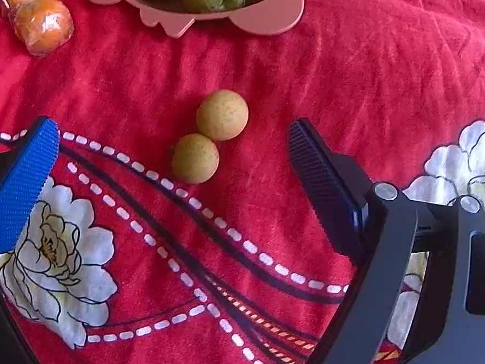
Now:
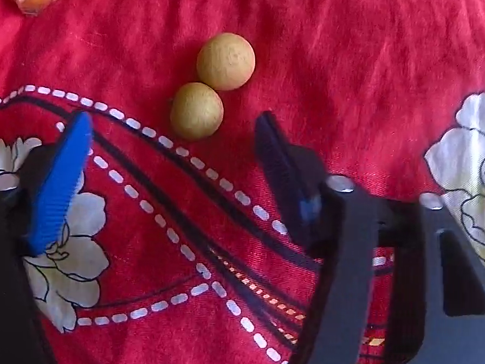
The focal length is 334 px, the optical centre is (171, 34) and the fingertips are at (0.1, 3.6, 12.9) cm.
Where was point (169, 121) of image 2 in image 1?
[171, 166]
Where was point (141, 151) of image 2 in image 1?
[145, 191]
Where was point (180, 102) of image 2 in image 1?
[180, 151]
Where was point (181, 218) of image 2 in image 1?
[181, 250]
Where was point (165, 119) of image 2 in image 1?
[167, 164]
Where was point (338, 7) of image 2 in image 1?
[324, 68]
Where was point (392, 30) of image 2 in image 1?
[372, 89]
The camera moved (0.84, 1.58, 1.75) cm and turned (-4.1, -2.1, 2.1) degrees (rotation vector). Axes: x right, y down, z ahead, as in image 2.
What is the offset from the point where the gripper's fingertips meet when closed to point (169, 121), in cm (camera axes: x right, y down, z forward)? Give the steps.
Match in image 1: (171, 166)
Lens distortion: small
Without the rotation = (171, 166) rotated by (4.1, 2.1, -2.1) degrees = (187, 139)
Shift in x = 187 - 169 = 18 px
Pixels from centre = 187 - 171 = 16 px
Depth = (focal length * move right - pixels from centre * move ahead) / shift = (334 * 0.84 - 16 * 1.75) / 18 = (280.56 - 28) / 18 = 252.56 / 18 = 14.0 cm
Right of the camera = (x - centre x) * depth / focal length = (169 - 171) * 14.0 / 334 = -0.1 cm
Down from the camera = (y - centre y) * depth / focal length = (121 - 34) * 14.0 / 334 = 3.6 cm
From the fingertips = (right, down, depth) - fingertips = (-0.1, 3.6, 14.0) - (0.1, 3.6, 12.9) = (-0.2, 0.0, 1.1) cm
Would the fingertips close on that exact spot? maybe
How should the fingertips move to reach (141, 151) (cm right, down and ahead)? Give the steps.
Match in image 1: (145, 191)
Lens distortion: large, but it mostly cancels out here
Without the rotation = (145, 191) rotated by (4.1, 2.1, -2.1) degrees = (163, 163)
Shift in x = 163 - 141 = 22 px
Pixels from centre = 163 - 171 = -8 px
Depth = (focal length * move right - pixels from centre * move ahead) / shift = (334 * 0.84 - (-8) * 1.75) / 22 = (280.56 - (-14)) / 22 = 294.56 / 22 = 13.4 cm
Right of the camera ~ -1.3 cm
Down from the camera ~ 4.9 cm
From the fingertips = (right, down, depth) - fingertips = (-1.3, 4.9, 13.4) - (0.1, 3.6, 12.9) = (-1.4, 1.3, 0.5) cm
Would the fingertips close on that exact spot? maybe
